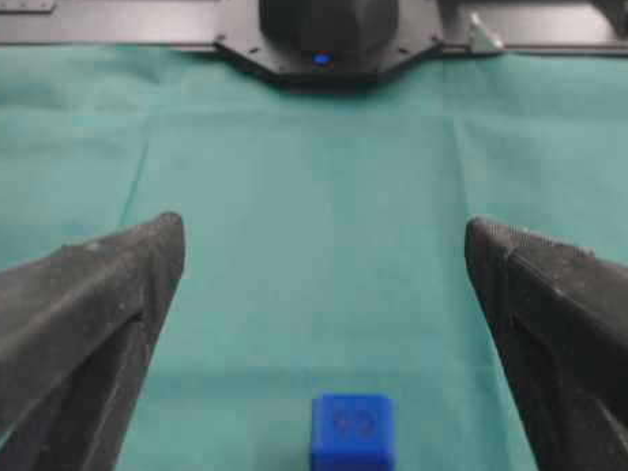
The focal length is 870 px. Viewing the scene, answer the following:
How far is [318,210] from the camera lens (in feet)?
1.976

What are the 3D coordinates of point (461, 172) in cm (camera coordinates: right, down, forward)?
(10.8, -4.6, 63.4)

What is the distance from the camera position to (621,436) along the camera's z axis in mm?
122

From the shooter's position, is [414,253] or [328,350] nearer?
[328,350]

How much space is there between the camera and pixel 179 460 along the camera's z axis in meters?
0.449

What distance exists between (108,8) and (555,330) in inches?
30.94

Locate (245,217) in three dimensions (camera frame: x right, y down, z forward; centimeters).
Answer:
(-4.7, -1.3, 59.6)

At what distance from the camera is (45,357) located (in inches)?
3.98

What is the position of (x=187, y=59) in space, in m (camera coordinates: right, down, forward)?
(-0.110, -0.153, 0.746)

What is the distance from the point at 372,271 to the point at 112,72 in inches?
12.48

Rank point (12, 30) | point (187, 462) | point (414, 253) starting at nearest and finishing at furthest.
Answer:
point (187, 462) < point (414, 253) < point (12, 30)

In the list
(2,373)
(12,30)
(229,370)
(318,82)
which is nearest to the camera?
(2,373)

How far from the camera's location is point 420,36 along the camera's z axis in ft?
2.450

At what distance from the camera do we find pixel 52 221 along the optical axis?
0.593 metres

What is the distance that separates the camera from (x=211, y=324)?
521mm

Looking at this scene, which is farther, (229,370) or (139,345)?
(229,370)

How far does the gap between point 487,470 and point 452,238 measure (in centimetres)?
17.7

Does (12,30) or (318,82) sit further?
(12,30)

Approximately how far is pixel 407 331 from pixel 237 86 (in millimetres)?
295

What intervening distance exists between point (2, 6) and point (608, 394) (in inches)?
33.19

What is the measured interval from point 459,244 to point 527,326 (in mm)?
442

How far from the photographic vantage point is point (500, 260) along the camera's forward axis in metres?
0.150

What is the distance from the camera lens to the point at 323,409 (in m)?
0.422
